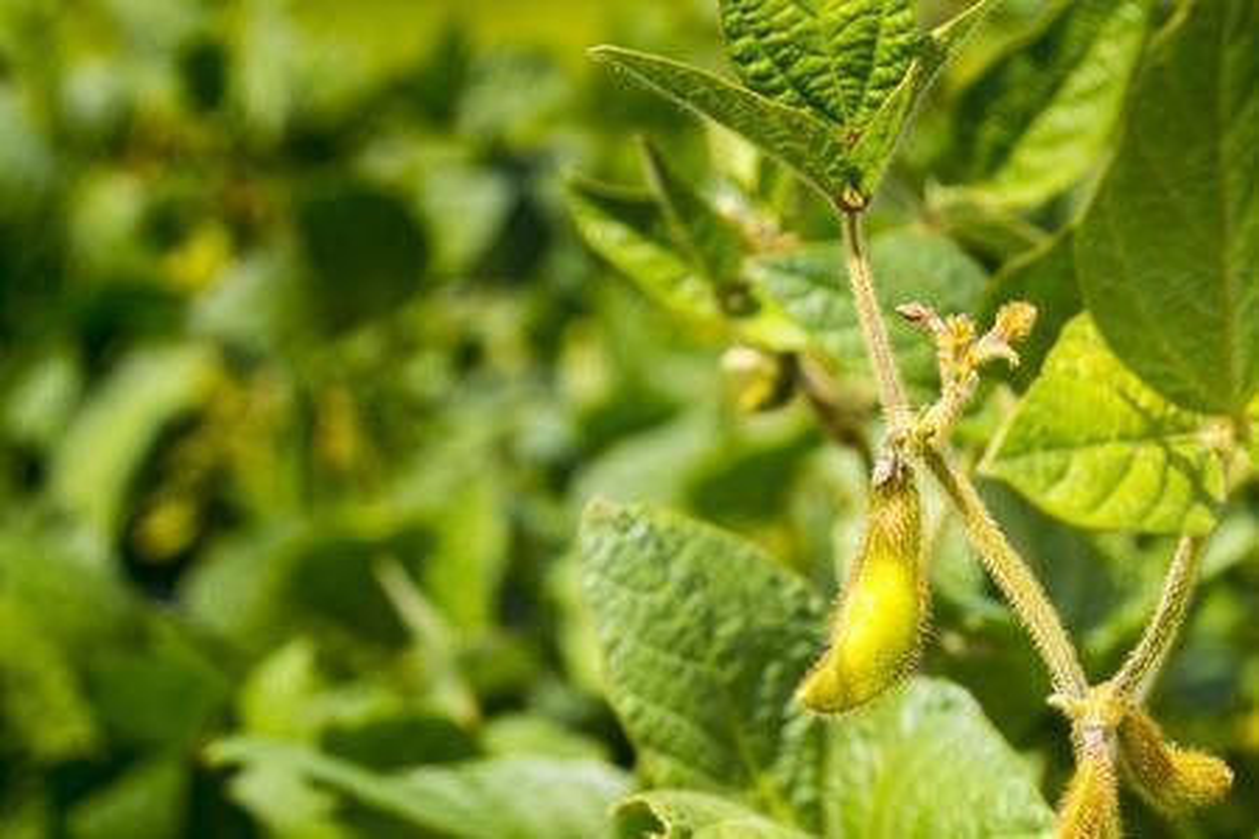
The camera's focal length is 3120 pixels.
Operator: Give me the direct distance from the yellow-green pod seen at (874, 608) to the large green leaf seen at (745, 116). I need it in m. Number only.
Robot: 0.081
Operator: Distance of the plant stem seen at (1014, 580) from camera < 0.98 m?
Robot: yes
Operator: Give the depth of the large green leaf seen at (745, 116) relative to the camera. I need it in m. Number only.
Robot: 0.496
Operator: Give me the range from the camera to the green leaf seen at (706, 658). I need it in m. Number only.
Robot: 0.598
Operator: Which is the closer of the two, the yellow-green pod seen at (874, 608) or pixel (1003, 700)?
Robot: yellow-green pod seen at (874, 608)
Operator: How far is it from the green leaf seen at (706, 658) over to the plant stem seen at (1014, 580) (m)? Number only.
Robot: 0.114
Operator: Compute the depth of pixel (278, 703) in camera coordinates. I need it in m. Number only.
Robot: 0.765
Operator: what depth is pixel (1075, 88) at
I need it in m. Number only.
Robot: 0.649
